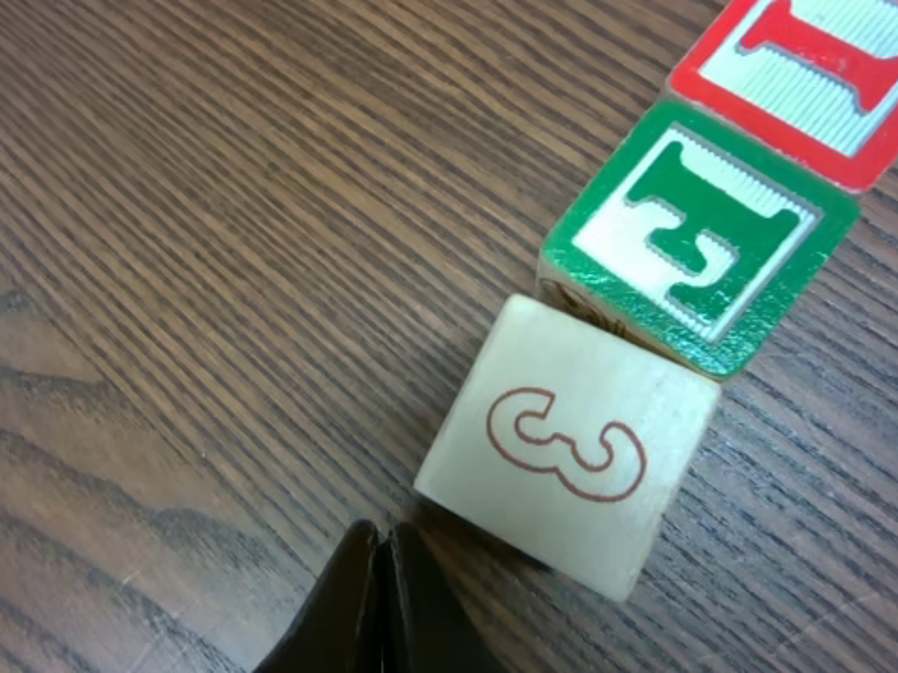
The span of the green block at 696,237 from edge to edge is 3.0 centimetres.
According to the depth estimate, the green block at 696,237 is 8.1 centimetres from the camera.
